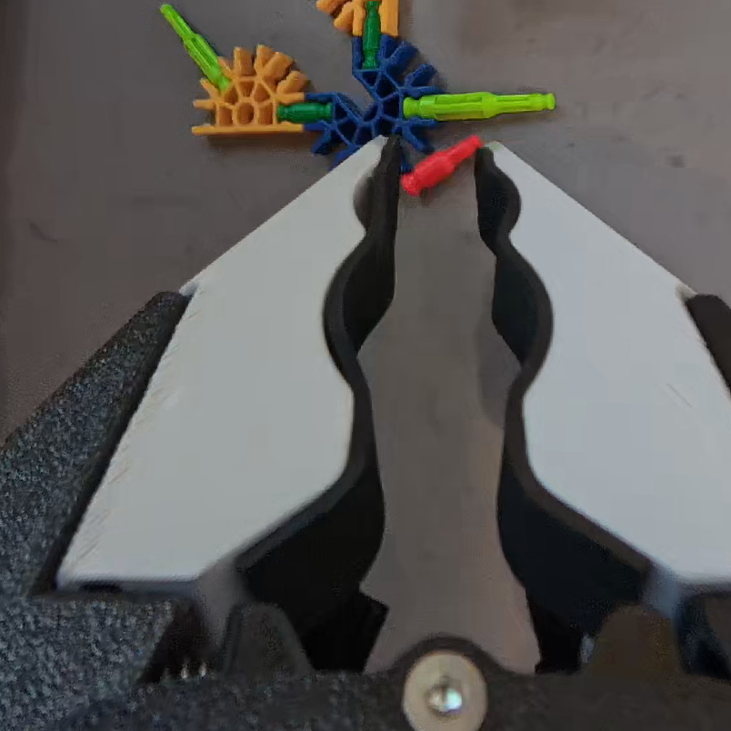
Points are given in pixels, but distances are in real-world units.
### Quick check: how far is point x=673, y=97 from point x=403, y=500? A rough figure will do.
Around 0.12 metres

### How much is the distance from point x=246, y=351 to point x=265, y=595? A rough figure will do.
Around 0.03 metres

### point x=403, y=500 or point x=725, y=560 nearer to camera
Point x=725, y=560

### how much further back is point x=133, y=140 compared to point x=265, y=595
A rough figure will do.
Around 0.15 metres

### What's the range from the camera to point x=24, y=229? A rough figure will do.
Around 0.25 metres

### Give me the depth of point x=673, y=97. A rough figure will do.
Around 0.14 metres

### What's the distance from my viewpoint to point x=246, y=351? A rough figure will do.
Around 0.09 metres

